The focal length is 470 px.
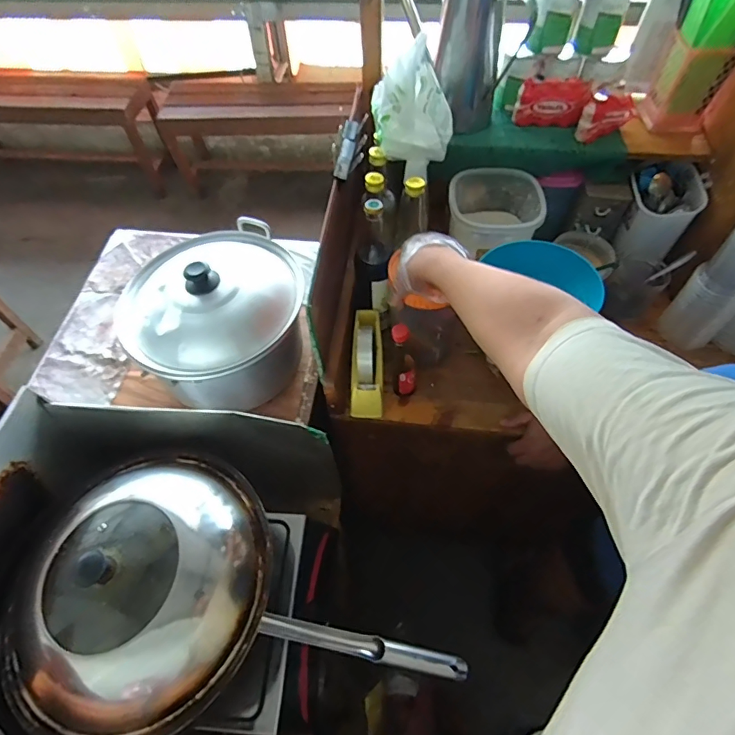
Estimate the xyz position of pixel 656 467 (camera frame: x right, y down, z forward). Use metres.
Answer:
(0.160, 0.055, 0.258)

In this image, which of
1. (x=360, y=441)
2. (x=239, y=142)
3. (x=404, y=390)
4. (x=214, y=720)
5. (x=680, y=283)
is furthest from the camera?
(x=239, y=142)

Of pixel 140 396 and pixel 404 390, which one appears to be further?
pixel 140 396

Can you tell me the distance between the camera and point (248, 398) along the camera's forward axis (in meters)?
0.871

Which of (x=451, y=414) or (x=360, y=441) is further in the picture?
(x=360, y=441)

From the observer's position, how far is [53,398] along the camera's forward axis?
36.93 inches

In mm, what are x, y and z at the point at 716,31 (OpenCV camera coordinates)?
(587, -566, 786)

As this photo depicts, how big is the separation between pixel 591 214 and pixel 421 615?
1.014 meters

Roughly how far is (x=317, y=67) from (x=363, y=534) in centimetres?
240.6

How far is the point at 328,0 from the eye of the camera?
1.861 m

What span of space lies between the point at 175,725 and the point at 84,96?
2.600 meters

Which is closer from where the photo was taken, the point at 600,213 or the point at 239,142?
the point at 600,213

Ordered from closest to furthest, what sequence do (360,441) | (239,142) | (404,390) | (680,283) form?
(404,390), (680,283), (360,441), (239,142)

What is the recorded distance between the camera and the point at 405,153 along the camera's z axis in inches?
29.12

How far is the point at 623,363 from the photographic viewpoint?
0.327 metres

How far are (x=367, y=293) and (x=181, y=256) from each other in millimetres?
347

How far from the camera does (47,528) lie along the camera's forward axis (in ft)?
2.108

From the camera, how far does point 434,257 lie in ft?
1.947

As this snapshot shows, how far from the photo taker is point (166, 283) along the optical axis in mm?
790

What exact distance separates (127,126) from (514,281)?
2.306 m

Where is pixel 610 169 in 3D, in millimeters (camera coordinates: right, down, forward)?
(471, -385, 907)

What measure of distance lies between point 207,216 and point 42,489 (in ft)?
7.069

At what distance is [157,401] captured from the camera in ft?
3.018
